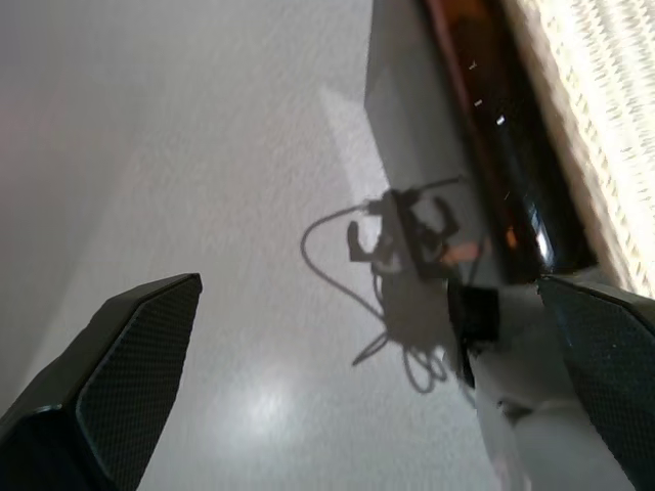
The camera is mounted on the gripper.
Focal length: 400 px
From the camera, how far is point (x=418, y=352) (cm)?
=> 59.5 centimeters
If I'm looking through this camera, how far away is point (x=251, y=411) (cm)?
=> 64.0 centimeters
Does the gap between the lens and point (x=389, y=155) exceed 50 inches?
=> No
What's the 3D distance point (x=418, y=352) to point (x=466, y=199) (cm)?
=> 34.1 centimeters
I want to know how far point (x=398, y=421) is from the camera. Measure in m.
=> 0.598 meters
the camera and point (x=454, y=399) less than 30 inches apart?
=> Yes
